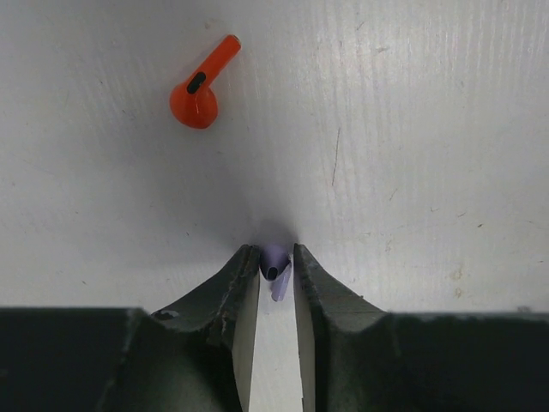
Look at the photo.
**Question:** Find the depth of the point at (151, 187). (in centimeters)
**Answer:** Approx. 13.3 cm.

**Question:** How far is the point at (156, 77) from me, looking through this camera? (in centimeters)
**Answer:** Approx. 11.5 cm.

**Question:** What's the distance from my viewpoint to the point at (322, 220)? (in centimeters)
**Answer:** Approx. 14.6 cm.

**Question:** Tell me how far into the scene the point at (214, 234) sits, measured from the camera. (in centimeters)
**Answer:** Approx. 14.5 cm.

